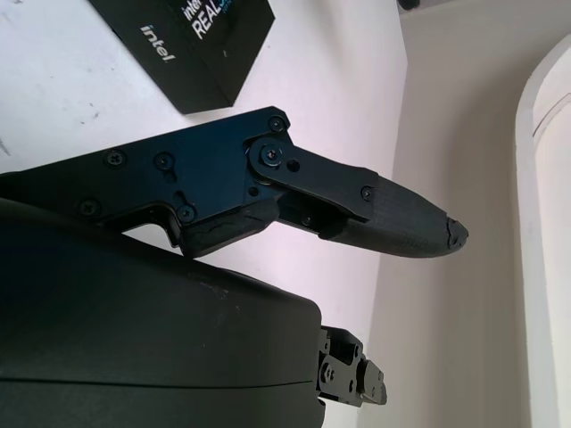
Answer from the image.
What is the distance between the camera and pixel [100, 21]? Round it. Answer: 17 cm
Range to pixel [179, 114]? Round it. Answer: 21 cm
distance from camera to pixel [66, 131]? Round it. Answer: 15 cm
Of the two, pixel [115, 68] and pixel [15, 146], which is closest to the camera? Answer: pixel [15, 146]
